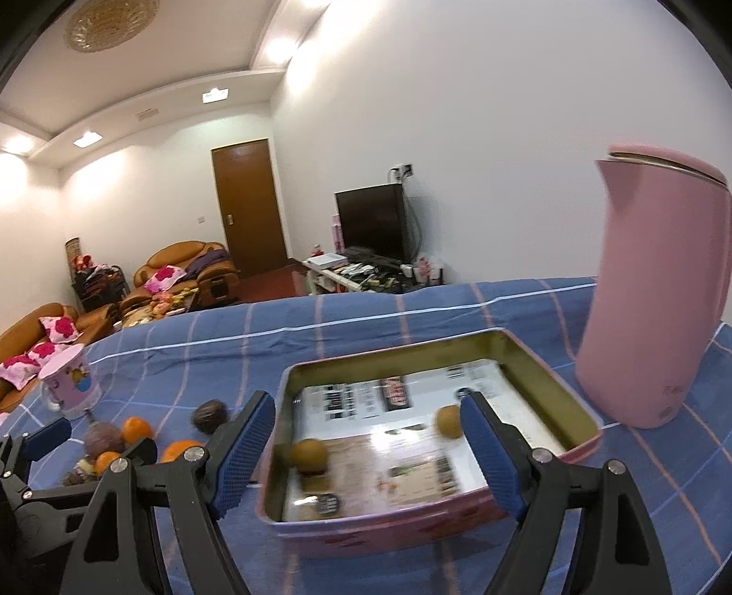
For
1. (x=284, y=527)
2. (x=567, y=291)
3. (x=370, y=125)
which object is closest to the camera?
(x=284, y=527)

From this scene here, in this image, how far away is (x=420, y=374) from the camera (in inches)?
10.12

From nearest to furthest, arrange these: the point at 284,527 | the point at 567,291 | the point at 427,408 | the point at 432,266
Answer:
the point at 284,527 < the point at 427,408 < the point at 567,291 < the point at 432,266

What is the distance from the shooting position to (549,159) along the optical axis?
809mm

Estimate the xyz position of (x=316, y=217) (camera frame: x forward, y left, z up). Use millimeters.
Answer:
(3077, 543, 893)

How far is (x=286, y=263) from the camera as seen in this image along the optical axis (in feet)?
14.740

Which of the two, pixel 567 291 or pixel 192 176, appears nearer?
pixel 567 291

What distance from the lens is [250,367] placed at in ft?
0.960

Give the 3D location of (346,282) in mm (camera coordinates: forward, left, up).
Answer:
(1750, 121, 93)

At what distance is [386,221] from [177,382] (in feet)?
4.818

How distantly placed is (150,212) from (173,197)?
40.4cm

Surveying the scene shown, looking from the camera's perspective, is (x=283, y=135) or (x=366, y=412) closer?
(x=366, y=412)

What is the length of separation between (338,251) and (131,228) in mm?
3262

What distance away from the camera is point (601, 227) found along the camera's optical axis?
2.325ft

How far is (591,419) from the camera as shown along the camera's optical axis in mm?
121

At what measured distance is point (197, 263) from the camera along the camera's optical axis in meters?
3.137

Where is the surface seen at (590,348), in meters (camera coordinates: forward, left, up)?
(0.203, -0.206, -0.042)

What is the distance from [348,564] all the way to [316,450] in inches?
3.28

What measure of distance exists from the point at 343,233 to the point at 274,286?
1.788 m

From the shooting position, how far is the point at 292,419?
0.213 meters

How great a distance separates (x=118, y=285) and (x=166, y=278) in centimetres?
100.4

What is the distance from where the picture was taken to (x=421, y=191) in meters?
1.506

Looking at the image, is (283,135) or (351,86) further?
(283,135)
